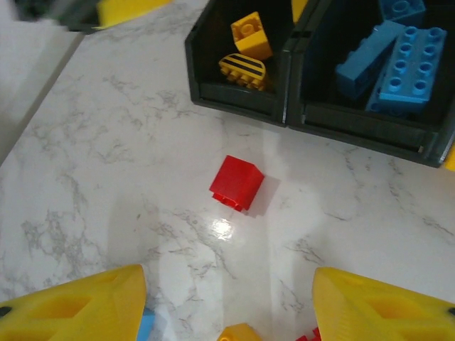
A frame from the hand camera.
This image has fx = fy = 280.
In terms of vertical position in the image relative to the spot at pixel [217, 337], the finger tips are further up.
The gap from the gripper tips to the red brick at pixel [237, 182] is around 16 cm.
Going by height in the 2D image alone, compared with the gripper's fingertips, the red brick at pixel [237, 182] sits higher.
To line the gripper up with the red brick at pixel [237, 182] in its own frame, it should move 1 cm right and 4 cm down.
